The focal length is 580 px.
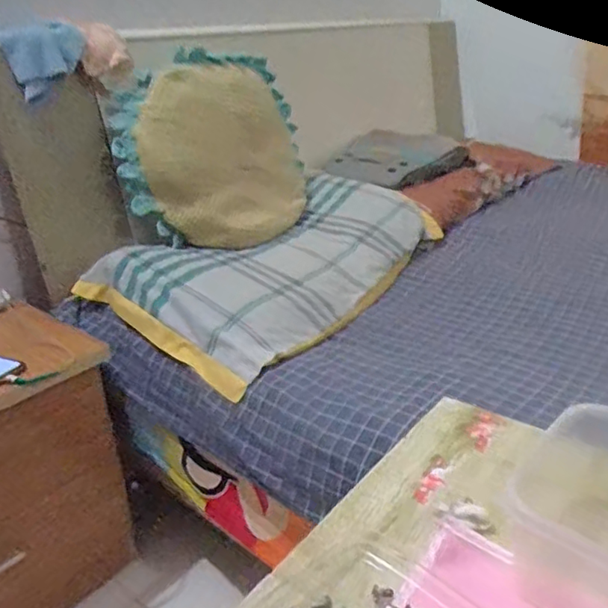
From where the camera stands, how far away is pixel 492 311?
1044 millimetres

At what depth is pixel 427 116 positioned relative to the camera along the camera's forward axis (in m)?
2.082

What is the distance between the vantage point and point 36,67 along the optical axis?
5.024 feet

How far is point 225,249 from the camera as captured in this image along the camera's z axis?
1.076m

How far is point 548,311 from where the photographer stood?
1.028m

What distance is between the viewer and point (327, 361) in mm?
867

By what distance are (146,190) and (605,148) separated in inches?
62.46

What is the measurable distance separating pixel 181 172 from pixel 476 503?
0.823 metres

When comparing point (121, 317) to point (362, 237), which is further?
point (362, 237)

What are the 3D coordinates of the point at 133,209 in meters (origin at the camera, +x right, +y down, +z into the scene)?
(-0.340, -0.188, 1.159)

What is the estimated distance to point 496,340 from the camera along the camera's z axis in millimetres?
955

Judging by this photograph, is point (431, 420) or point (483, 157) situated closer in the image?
point (431, 420)

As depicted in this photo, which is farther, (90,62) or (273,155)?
(90,62)

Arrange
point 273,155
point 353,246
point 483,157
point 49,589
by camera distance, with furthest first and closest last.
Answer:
point 483,157, point 273,155, point 353,246, point 49,589

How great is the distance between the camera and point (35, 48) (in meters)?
1.479

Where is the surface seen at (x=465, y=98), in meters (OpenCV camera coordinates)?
(0.659, -0.835, 2.371)

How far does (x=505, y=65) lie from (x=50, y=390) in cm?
208.9

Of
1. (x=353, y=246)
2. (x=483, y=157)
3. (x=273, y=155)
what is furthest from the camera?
(x=483, y=157)

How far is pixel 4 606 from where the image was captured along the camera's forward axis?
840mm

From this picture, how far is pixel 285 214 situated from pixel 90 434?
22.22 inches

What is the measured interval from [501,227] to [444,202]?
152 millimetres

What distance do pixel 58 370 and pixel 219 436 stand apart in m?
0.265

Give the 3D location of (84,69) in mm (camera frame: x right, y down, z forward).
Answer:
(-547, -585, 1454)
